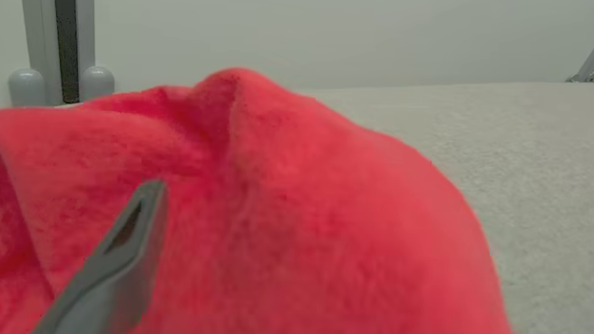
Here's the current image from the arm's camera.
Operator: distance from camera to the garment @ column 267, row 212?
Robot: about 88 mm
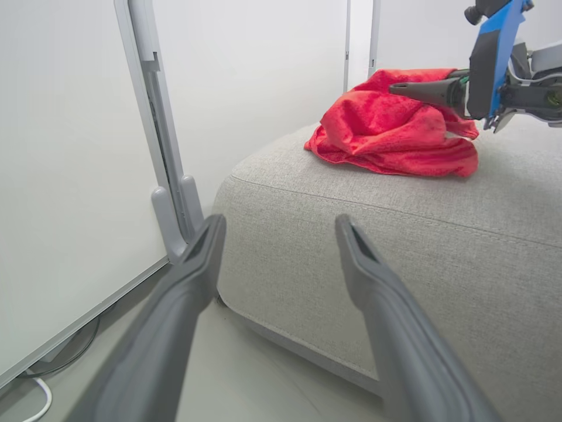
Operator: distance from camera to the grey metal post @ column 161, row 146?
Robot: about 621 mm
